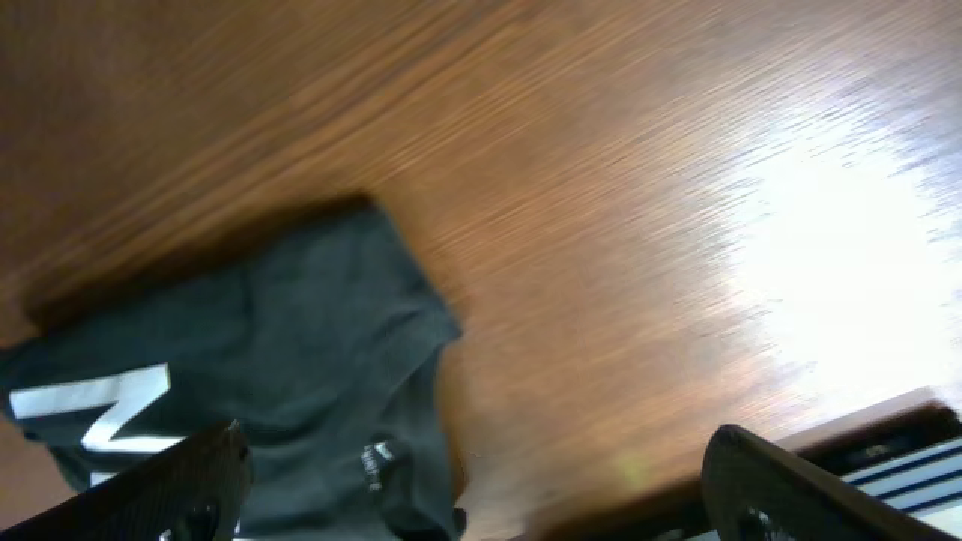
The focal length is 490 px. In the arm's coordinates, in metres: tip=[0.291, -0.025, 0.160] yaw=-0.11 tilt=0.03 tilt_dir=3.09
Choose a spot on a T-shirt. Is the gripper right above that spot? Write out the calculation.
T-shirt: pixel (289, 344)
Spot straight below the gripper: (488, 198)
Error right in the image: about -0.112 m
Error up in the image: about -0.084 m
Image right, in the arm's axes = (cos(yaw), sin(yaw)) = (cos(-0.11), sin(-0.11)) = (0.994, -0.110)
Image up, in the arm's axes = (-sin(yaw), cos(yaw)) = (0.110, 0.994)
Move = error right * image right + error up * image up = -0.112 * (0.994, -0.110) + (-0.084) * (0.110, 0.994) = (-0.121, -0.071) m
Goal = tip + move = (0.291, -0.025) + (-0.121, -0.071) = (0.170, -0.096) m
Length of the move = sqrt((-0.121)^2 + (-0.071)^2) = 0.140 m
Lined up (within 0.02 m)? 0.140 >= 0.02, so no
